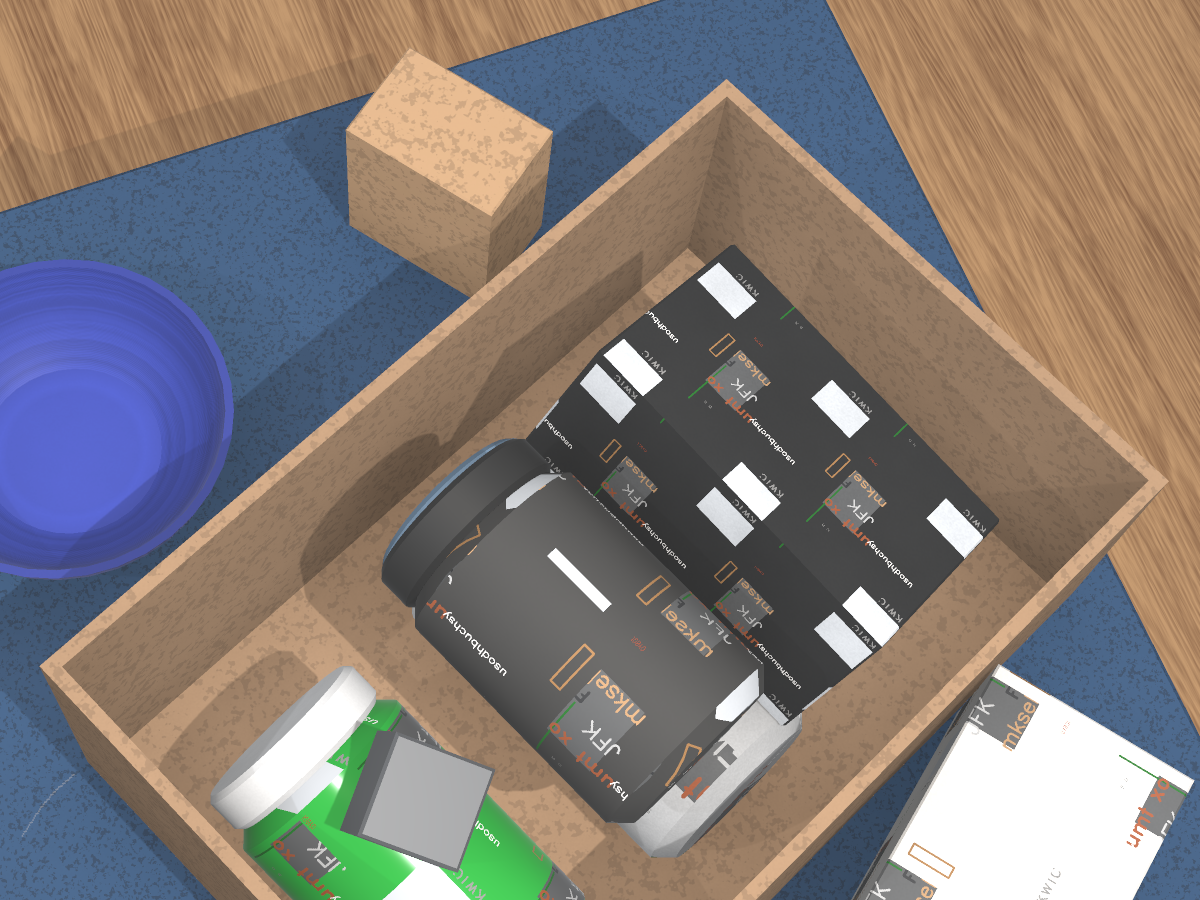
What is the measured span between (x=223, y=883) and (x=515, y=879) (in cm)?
9.2

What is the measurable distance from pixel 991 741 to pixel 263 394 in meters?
0.296

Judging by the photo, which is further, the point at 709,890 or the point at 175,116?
the point at 175,116

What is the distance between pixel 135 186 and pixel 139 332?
0.071 metres

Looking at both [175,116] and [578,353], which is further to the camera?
[175,116]

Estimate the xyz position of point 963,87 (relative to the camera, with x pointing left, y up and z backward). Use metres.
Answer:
(-0.290, 0.289, -1.899)

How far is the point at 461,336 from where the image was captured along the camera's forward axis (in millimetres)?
780

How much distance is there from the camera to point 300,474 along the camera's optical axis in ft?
2.486

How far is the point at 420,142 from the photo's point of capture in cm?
84.1

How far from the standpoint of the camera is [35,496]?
859 mm

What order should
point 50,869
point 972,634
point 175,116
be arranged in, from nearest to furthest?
1. point 50,869
2. point 972,634
3. point 175,116

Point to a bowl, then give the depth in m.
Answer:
(102, 417), 0.872 m

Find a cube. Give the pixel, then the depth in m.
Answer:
(417, 799), 0.712 m

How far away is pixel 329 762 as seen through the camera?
743mm

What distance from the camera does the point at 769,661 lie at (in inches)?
30.19

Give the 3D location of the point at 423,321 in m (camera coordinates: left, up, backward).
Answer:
(0.067, 0.049, -0.900)

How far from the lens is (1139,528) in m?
1.774

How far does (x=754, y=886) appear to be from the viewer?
711 millimetres

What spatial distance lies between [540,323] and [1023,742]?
0.722 feet
